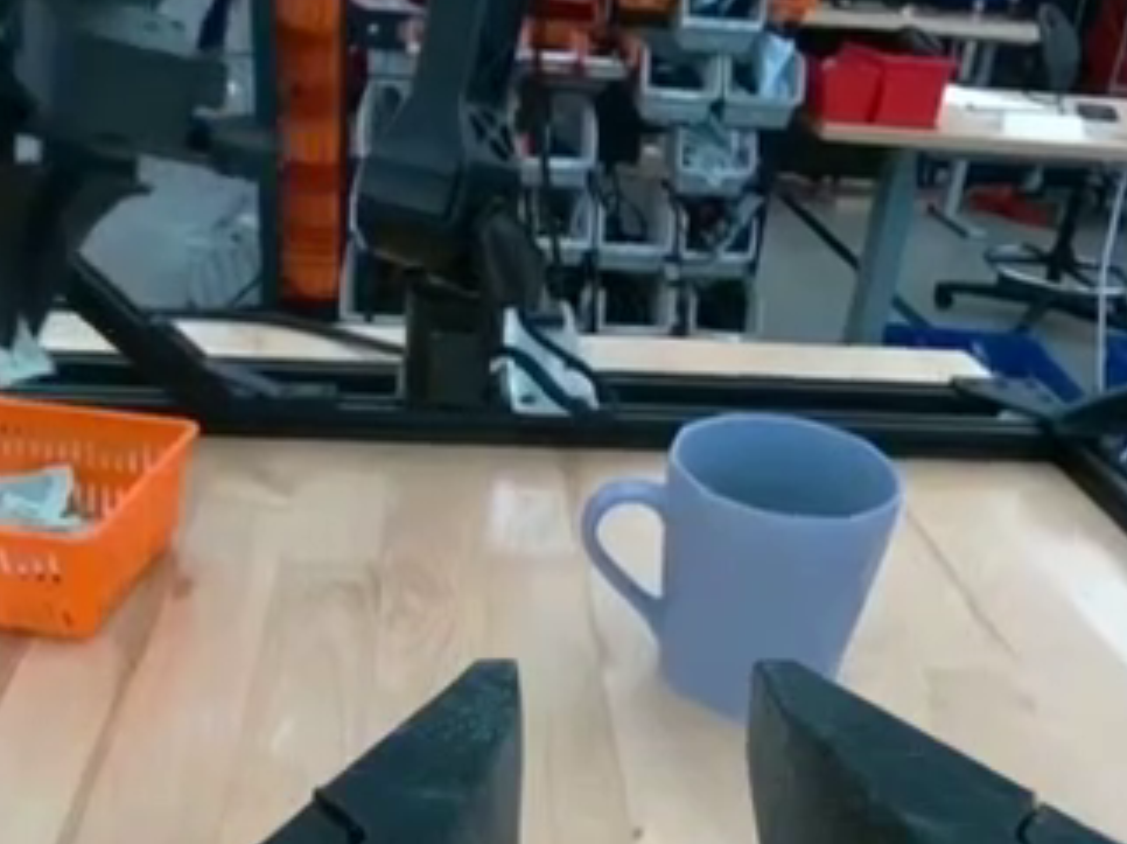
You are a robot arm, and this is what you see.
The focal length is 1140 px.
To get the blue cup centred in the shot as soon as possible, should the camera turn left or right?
right
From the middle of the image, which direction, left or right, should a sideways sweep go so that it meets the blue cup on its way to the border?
right
